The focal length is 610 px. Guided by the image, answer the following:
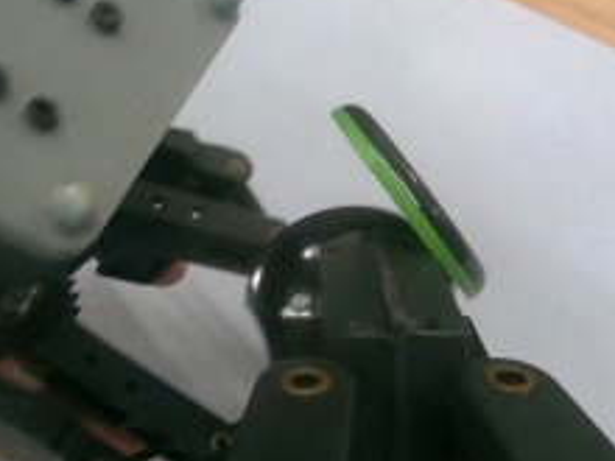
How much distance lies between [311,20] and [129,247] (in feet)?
0.758

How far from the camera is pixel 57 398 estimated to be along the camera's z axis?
0.105 m

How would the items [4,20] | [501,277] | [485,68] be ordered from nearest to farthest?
1. [4,20]
2. [501,277]
3. [485,68]

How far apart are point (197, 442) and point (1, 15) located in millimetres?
89

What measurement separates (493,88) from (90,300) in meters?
0.207

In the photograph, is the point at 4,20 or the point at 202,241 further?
the point at 202,241

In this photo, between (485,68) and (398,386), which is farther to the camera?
(485,68)

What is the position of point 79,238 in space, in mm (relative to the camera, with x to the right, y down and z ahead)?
(-24, 1, 64)

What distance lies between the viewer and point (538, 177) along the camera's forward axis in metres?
0.257

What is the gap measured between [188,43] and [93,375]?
0.192 feet

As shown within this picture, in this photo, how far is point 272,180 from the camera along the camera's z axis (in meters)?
0.278

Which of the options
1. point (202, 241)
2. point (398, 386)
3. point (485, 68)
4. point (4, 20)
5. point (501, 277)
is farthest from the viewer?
point (485, 68)

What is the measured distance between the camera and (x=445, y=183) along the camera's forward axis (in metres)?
0.263

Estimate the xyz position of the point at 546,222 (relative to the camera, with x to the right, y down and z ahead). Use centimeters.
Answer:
(9.6, -0.3, 24.4)

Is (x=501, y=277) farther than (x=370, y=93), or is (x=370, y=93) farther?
(x=370, y=93)

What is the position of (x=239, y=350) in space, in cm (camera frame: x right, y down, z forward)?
(-2.6, 4.6, 22.9)

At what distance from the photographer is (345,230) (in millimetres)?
129

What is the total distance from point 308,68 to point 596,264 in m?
0.172

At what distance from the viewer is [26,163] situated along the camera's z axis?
63 millimetres

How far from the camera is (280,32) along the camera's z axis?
34.0 cm

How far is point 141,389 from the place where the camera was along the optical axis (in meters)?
0.115

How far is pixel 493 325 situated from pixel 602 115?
0.119 metres

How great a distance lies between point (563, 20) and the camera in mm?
341
